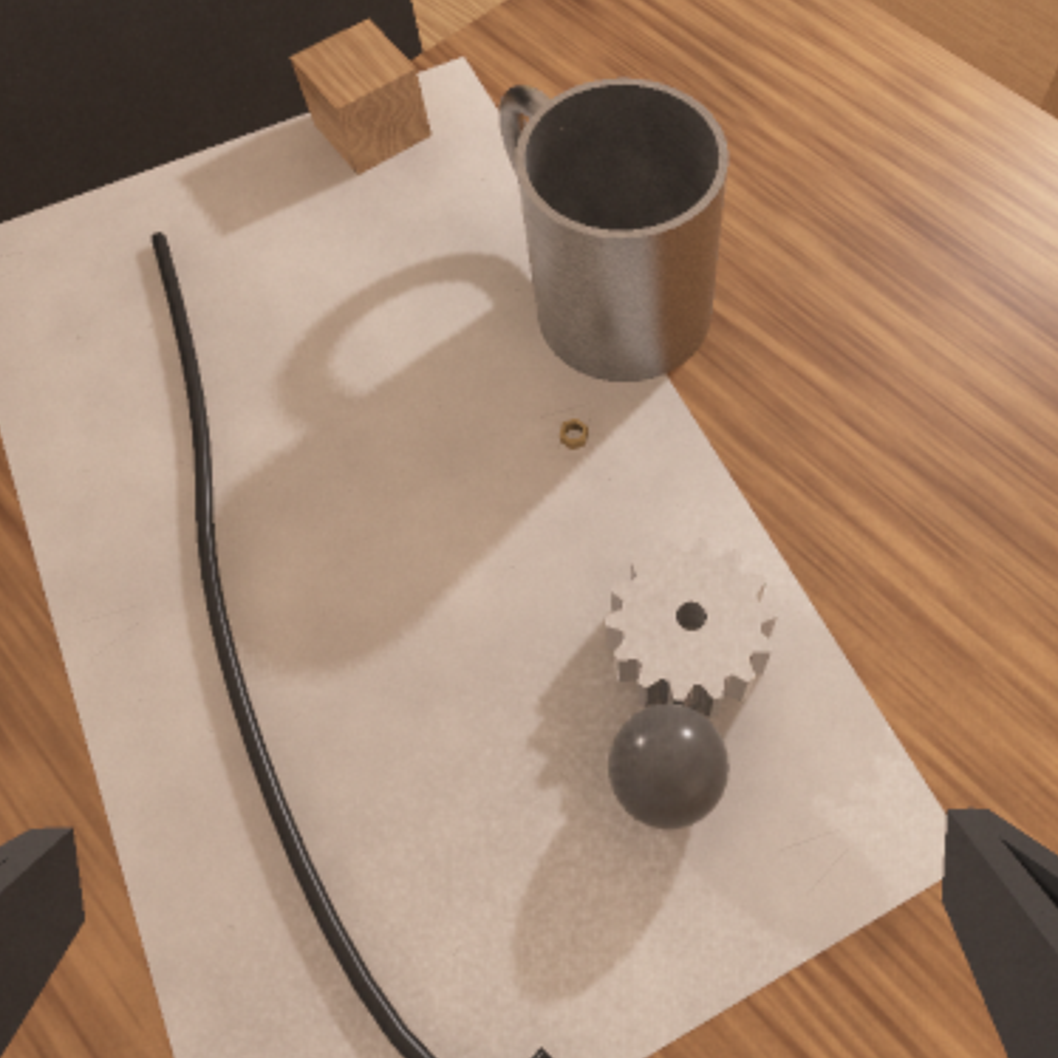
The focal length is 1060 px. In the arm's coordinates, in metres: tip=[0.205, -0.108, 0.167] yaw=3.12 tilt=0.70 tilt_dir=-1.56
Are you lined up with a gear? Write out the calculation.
Gear: at (691, 603)
Spot straight below the gripper: (591, 959)
Gap right in the image ≈ 0.033 m
Gap up in the image ≈ 0.102 m
Image right, in the arm's axes = (cos(yaw), sin(yaw)) = (cos(3.12), sin(3.12)) = (-1.000, 0.022)
Image up, in the arm's axes = (-sin(yaw), cos(yaw)) = (-0.022, -1.000)
Move = gap right × image right + gap up × image up = 0.033 × (-1.000, 0.022) + 0.102 × (-0.022, -1.000) = (-0.035, -0.101) m
Goal = tip + move = (0.205, -0.108) + (-0.035, -0.101) = (0.170, -0.209) m
Length of the move = √((-0.035)² + (-0.101)²) = 0.107 m
Lined up (within 0.02 m)? 0.107 ≥ 0.02, so no
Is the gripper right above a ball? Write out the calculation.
Ball: at (669, 768)
Spot straight below the gripper: (591, 959)
Gap right in the image ≈ 0.024 m
Gap up in the image ≈ 0.048 m
Image right, in the arm's axes = (cos(yaw), sin(yaw)) = (cos(3.12), sin(3.12)) = (-1.000, 0.022)
Image up, in the arm's axes = (-sin(yaw), cos(yaw)) = (-0.022, -1.000)
Move = gap right × image right + gap up × image up = 0.024 × (-1.000, 0.022) + 0.048 × (-0.022, -1.000) = (-0.025, -0.047) m
Goal = tip + move = (0.205, -0.108) + (-0.025, -0.047) = (0.180, -0.155) m
Length of the move = √((-0.025)² + (-0.047)²) = 0.053 m
Lined up (within 0.02 m)? 0.053 ≥ 0.02, so no
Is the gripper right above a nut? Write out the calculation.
Nut: at (572, 425)
Spot straight below the gripper: (591, 959)
Gap right in the image ≈ -0.006 m
Gap up in the image ≈ 0.178 m
Image right, in the arm's axes = (cos(yaw), sin(yaw)) = (cos(3.12), sin(3.12)) = (-1.000, 0.022)
Image up, in the arm's axes = (-sin(yaw), cos(yaw)) = (-0.022, -1.000)
Move = gap right × image right + gap up × image up = -0.006 × (-1.000, 0.022) + 0.178 × (-0.022, -1.000) = (0.002, -0.178) m
Goal = tip + move = (0.205, -0.108) + (0.002, -0.178) = (0.207, -0.286) m
Length of the move = √(0.002² + (-0.178)²) = 0.178 m
Lined up (within 0.02 m)? 0.178 ≥ 0.02, so no
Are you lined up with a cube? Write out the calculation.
Cube: at (363, 94)
Spot straight below the gripper: (591, 959)
Gap right in the image ≈ -0.089 m
Gap up in the image ≈ 0.312 m
Image right, in the arm's axes = (cos(yaw), sin(yaw)) = (cos(3.12), sin(3.12)) = (-1.000, 0.022)
Image up, in the arm's axes = (-sin(yaw), cos(yaw)) = (-0.022, -1.000)
Move = gap right × image right + gap up × image up = -0.089 × (-1.000, 0.022) + 0.312 × (-0.022, -1.000) = (0.082, -0.314) m
Goal = tip + move = (0.205, -0.108) + (0.082, -0.314) = (0.287, -0.422) m
Length of the move = √(0.082² + (-0.314)²) = 0.325 m
Lined up (within 0.02 m)? 0.325 ≥ 0.02, so no
